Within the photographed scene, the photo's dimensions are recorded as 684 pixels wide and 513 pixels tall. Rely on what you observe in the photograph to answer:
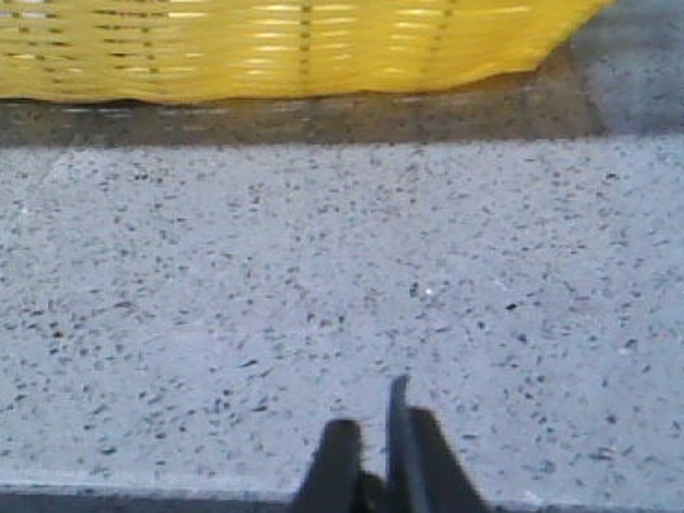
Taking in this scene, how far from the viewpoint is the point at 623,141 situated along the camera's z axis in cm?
27.5

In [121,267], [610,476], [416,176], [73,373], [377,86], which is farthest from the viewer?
[377,86]

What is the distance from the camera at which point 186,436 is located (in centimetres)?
19.1

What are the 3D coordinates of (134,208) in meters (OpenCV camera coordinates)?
(-0.059, -0.014, 0.260)

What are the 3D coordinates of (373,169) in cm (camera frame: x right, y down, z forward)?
(0.9, -2.6, 27.0)

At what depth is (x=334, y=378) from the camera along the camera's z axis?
201 mm

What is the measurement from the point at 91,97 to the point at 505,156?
0.132 m

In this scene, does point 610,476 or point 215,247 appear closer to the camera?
point 610,476

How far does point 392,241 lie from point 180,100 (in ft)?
0.315

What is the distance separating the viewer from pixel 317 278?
0.230m

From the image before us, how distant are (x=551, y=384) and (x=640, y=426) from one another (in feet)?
0.066

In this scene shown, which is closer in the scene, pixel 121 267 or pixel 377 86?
pixel 121 267

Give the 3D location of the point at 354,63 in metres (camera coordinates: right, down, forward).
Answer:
(0.004, -0.059, 0.276)

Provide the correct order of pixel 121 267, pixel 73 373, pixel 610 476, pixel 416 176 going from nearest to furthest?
pixel 610 476 → pixel 73 373 → pixel 121 267 → pixel 416 176

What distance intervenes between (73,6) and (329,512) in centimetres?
20.5

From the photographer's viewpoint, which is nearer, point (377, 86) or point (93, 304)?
point (93, 304)

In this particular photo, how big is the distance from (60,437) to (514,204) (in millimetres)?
132

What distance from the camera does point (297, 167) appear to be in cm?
27.3

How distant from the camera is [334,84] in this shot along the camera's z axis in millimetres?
288

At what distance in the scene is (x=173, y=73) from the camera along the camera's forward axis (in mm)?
280

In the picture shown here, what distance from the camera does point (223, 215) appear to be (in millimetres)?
254

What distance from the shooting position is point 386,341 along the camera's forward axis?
8.25 inches

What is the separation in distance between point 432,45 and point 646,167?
7.2 centimetres
